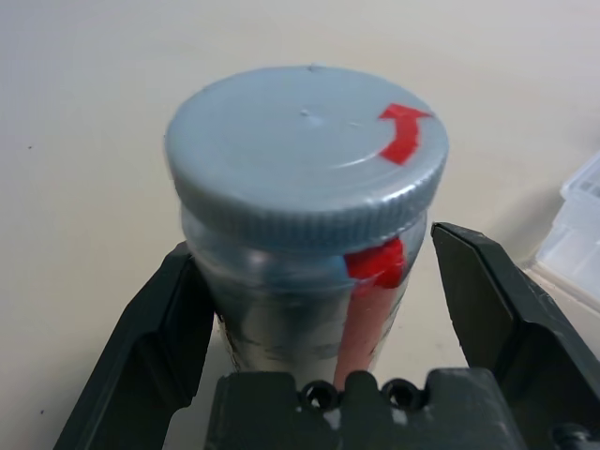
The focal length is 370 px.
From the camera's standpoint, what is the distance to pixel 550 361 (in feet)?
0.231

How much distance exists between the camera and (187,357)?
0.281 feet

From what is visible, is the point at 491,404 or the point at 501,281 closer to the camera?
the point at 491,404

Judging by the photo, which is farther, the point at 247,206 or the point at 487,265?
the point at 487,265

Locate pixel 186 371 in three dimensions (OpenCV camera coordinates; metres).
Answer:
(-0.027, 0.033, 0.084)

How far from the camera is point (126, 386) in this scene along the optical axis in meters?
0.068

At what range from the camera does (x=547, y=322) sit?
0.237 ft

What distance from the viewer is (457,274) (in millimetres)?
103

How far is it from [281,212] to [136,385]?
0.045 meters

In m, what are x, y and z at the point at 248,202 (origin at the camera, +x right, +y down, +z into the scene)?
(-0.009, -0.004, 0.063)

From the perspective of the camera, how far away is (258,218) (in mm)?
64

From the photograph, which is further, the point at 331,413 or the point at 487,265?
the point at 487,265

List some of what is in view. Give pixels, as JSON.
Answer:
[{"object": "grey screw cap", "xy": [305, 155]}, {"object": "curved red arrow", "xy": [403, 134]}]

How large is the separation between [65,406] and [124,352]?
0.103 m

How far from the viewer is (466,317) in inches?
3.83

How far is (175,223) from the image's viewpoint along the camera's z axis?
8.04 inches

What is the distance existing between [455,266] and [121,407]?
88 mm

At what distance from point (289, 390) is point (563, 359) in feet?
0.165
